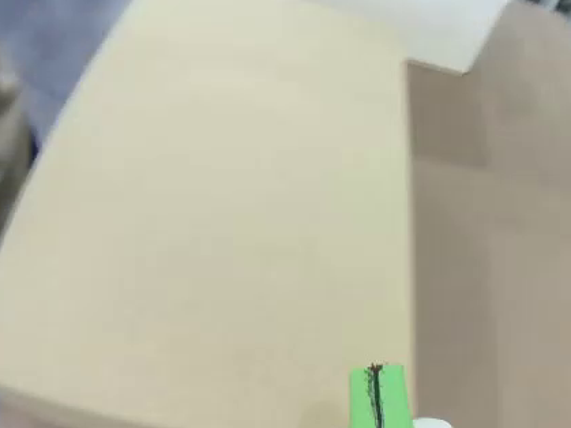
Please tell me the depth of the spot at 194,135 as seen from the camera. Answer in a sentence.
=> The camera depth at the spot at 194,135 is 30.4 cm.
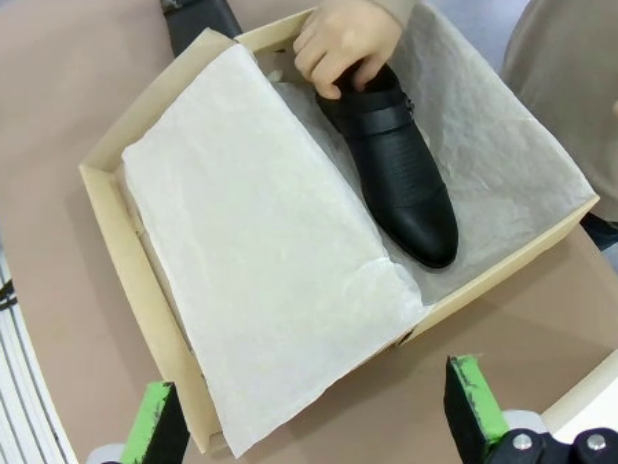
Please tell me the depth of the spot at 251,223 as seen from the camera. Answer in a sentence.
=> The camera depth at the spot at 251,223 is 43.8 cm.
